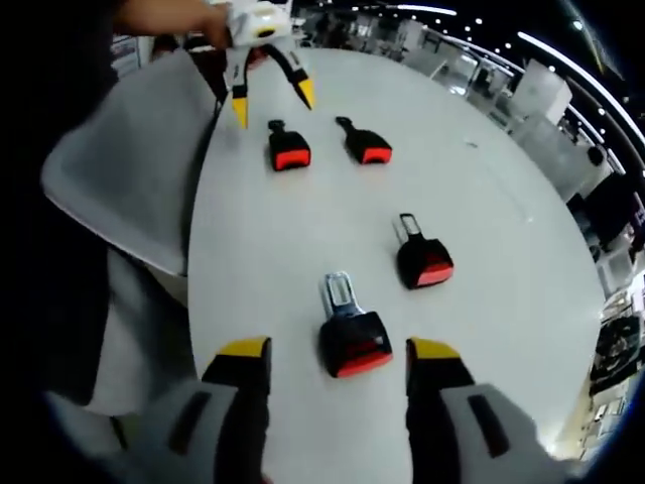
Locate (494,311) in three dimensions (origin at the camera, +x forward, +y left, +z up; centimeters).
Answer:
(19.3, -19.9, -7.8)

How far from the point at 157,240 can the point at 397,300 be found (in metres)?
0.23

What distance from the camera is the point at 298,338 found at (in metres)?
0.16

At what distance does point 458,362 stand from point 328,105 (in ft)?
1.60

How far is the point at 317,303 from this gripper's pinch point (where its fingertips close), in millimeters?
57

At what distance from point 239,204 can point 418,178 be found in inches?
9.83

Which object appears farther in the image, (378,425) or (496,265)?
(496,265)

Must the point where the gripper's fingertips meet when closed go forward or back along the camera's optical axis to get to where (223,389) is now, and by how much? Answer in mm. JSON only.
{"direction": "back", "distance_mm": 66}

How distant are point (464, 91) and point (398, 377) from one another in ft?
18.38

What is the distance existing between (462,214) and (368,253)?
0.17 m

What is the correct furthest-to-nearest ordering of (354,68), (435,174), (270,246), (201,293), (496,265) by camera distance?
(354,68) > (435,174) > (496,265) > (270,246) > (201,293)

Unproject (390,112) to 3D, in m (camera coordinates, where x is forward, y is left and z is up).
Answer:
(0.420, -0.145, 0.319)

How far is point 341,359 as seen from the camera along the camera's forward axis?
135 millimetres

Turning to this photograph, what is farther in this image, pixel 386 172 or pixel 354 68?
pixel 354 68

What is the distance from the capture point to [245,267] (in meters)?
0.19

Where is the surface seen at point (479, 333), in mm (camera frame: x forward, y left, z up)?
(178, -164, -95)

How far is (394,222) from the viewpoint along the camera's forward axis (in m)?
0.24

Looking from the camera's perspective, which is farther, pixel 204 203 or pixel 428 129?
pixel 428 129

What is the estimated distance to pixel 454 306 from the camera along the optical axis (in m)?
0.19

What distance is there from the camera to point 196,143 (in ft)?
0.94

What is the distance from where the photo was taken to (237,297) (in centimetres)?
17.1

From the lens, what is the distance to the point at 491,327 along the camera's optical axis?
182mm

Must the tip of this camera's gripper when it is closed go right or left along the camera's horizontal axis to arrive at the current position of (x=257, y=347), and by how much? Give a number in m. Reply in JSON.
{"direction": "left", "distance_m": 0.039}

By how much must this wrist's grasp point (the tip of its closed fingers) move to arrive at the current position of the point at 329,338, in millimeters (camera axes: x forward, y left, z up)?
(23, 4, -6)

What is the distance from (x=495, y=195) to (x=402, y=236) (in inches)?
10.73

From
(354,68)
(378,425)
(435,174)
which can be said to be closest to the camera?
(378,425)

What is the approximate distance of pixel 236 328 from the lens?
15.8cm
